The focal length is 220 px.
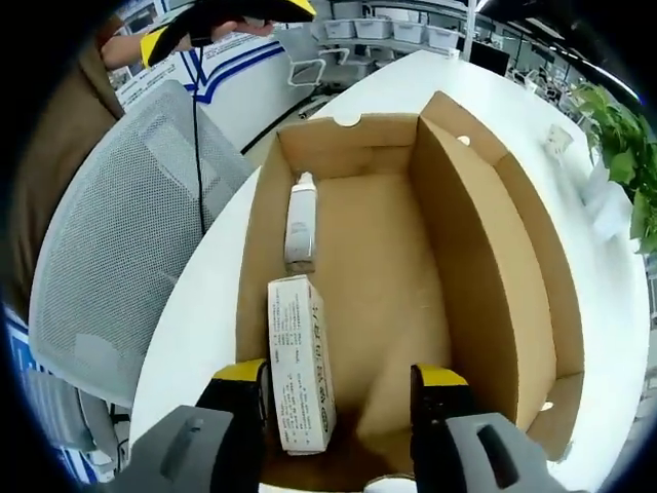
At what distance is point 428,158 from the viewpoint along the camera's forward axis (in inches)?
7.18

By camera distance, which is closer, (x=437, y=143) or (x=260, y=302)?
(x=260, y=302)

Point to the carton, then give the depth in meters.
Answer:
(300,375), 0.097 meters

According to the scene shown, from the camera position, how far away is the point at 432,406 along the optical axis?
0.065 m

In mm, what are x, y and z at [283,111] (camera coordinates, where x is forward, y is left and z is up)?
(1602, 521, 1429)

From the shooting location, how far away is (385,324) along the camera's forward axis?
18.4cm

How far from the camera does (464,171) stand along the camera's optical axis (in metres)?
0.148

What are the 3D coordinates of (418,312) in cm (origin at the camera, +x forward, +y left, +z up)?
(18.5, -7.1, -4.3)

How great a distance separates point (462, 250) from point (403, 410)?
0.142 meters

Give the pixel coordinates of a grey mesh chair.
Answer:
(113,257)

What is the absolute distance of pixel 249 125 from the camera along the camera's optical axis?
1383mm

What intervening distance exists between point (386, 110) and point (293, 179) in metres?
0.264

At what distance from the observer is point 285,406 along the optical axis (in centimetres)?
8.7

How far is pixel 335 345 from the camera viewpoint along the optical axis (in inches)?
7.06

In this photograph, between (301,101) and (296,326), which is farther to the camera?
(301,101)

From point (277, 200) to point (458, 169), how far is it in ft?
0.519

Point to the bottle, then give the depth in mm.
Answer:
(300,224), 200 mm

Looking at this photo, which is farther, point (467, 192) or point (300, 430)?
point (467, 192)

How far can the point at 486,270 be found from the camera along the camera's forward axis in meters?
0.119

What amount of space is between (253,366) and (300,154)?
0.212 m
